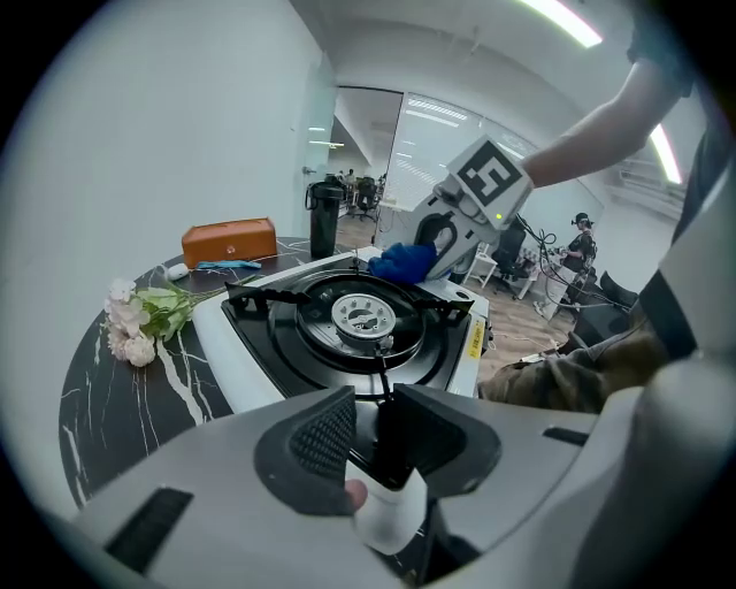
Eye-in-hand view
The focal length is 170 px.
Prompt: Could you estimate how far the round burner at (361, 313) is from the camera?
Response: 19.1 centimetres.

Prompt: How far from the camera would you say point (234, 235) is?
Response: 35.9 centimetres.

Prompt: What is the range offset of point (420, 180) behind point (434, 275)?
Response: 186.4 centimetres.

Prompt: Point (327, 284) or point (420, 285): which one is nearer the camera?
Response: Point (327, 284).

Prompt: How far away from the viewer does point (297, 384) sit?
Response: 10.7 centimetres.

